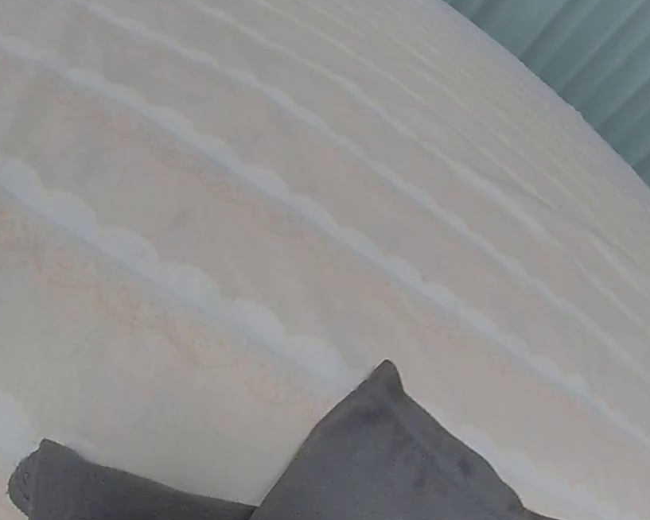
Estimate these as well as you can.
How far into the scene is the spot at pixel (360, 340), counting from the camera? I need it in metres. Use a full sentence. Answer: In this image, the depth of the spot at pixel (360, 340) is roughly 0.18 m.
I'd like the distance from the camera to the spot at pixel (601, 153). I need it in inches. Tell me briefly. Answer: The spot at pixel (601, 153) sits 32 in from the camera.
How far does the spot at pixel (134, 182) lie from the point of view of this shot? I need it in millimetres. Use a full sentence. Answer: The spot at pixel (134, 182) has a depth from the camera of 178 mm.
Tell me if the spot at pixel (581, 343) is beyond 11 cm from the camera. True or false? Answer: true
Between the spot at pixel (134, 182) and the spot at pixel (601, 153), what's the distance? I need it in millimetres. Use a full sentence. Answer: The 3D distance between the spot at pixel (134, 182) and the spot at pixel (601, 153) comes to 981 mm.
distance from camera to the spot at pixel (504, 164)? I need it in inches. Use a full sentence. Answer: The spot at pixel (504, 164) appears at a camera distance of 16 in.
